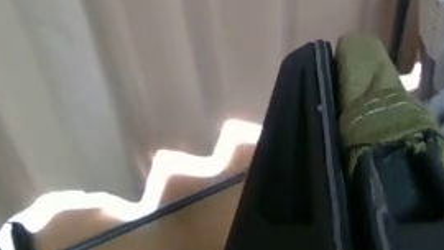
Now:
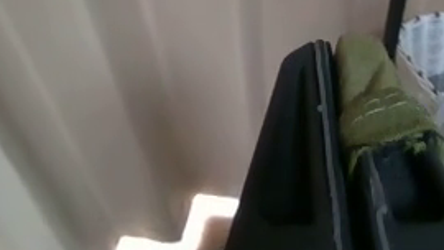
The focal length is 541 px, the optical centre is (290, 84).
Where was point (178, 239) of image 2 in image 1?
[210, 154]
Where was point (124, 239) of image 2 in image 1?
[161, 151]
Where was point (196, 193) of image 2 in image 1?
[228, 117]
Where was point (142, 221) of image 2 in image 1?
[181, 135]
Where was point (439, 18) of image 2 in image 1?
out of view
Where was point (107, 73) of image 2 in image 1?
out of view
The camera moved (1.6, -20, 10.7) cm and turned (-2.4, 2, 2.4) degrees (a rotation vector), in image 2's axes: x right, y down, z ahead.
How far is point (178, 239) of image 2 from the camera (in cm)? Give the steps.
In image 1: (210, 154)
Lens distortion: small
Without the rotation = (210, 154) rotated by (2.4, -2, -2.4) degrees = (194, 135)
Disparity in y = 135 − 239 = -104 px
Pixels from centre = 135 − 84 = 51 px
Depth = (focal length × move down − pixels from centre × move ahead) / disparity = (541 × (-20) − 51 × 10.7) / (-104) = (-10820 − 545.7) / (-104) = -11365.7 / (-104) = 109.3 cm
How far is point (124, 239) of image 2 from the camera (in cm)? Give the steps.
In image 1: (161, 151)
Lens distortion: small
Without the rotation = (161, 151) rotated by (2.4, -2, -2.4) degrees = (144, 134)
Disparity in y = 134 − 239 = -105 px
Pixels from centre = 134 − 84 = 50 px
Depth = (focal length × move down − pixels from centre × move ahead) / disparity = (541 × (-20) − 50 × 10.7) / (-105) = (-10820 − 535) / (-105) = -11355 / (-105) = 108.1 cm
